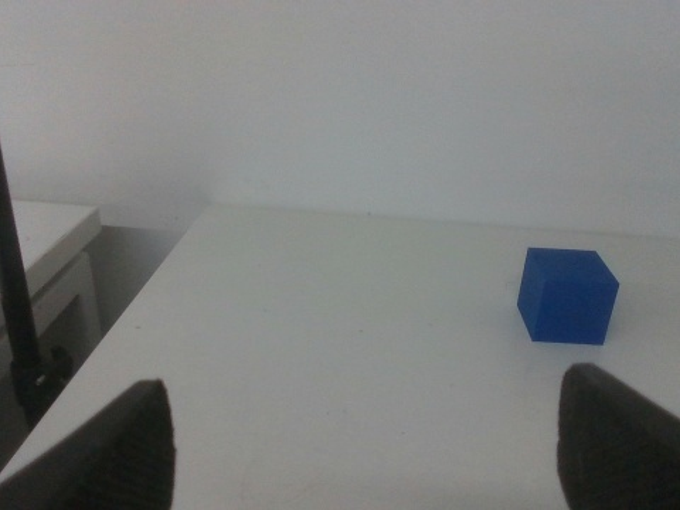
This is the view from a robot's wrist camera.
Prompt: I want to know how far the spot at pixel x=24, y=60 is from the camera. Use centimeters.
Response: 62.1cm.

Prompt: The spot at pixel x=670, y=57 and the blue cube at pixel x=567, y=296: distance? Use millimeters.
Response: 267mm.

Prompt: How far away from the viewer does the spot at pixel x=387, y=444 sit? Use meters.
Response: 0.367m.

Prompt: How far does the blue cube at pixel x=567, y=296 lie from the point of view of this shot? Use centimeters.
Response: 44.3cm.

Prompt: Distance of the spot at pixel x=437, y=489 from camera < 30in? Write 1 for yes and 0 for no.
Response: 1

